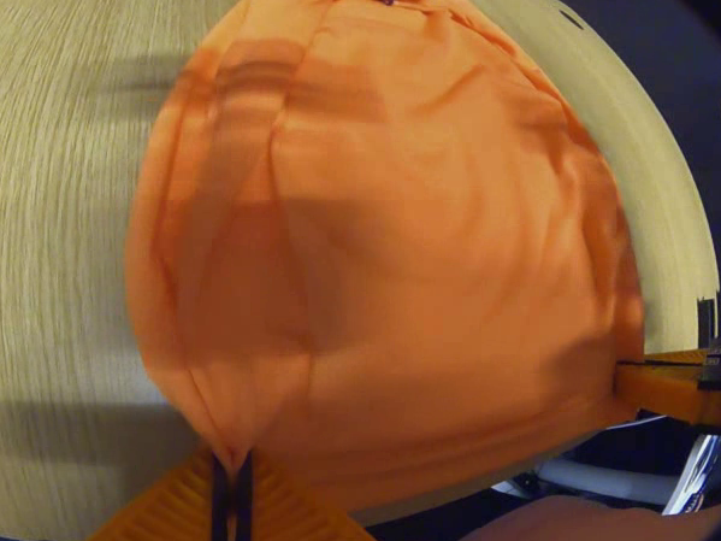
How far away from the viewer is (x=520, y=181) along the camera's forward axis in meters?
0.22

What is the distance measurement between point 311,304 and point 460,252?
0.273 feet

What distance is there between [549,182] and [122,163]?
256 mm

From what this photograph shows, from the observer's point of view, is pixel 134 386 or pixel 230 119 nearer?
pixel 134 386

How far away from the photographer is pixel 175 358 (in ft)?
0.40

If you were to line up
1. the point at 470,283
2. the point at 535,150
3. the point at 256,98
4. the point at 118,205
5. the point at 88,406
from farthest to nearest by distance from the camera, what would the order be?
1. the point at 535,150
2. the point at 470,283
3. the point at 256,98
4. the point at 118,205
5. the point at 88,406

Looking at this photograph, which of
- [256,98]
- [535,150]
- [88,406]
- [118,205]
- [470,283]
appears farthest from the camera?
[535,150]

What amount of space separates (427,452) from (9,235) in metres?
0.22

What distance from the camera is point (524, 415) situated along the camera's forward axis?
0.20 meters

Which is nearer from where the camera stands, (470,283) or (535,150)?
(470,283)

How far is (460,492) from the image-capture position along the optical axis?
17.5cm

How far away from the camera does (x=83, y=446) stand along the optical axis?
106 mm

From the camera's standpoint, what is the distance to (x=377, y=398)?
6.05 inches

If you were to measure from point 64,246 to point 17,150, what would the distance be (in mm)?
66

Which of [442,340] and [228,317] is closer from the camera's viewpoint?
[228,317]

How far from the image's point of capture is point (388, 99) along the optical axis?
191mm

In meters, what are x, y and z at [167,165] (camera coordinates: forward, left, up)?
(0.137, 0.075, 0.050)

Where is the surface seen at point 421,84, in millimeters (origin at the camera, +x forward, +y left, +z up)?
(206, -46, 123)

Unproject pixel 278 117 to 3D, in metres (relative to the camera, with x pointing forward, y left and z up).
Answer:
(0.161, 0.032, 0.080)

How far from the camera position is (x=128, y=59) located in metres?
0.15

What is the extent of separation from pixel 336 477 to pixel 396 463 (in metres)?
0.03

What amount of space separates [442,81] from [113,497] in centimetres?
30.4

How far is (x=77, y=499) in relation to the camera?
3.86 inches
